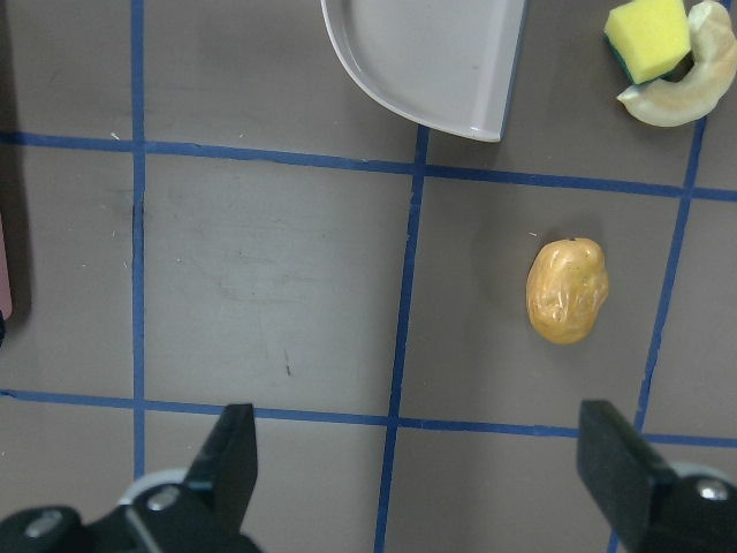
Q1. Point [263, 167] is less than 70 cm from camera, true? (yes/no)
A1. Yes.

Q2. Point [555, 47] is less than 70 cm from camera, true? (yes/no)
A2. Yes.

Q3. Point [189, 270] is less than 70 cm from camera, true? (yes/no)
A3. Yes.

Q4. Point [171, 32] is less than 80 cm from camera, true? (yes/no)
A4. Yes.

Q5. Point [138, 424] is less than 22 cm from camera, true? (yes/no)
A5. No.

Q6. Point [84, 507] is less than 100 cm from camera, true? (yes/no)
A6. Yes.

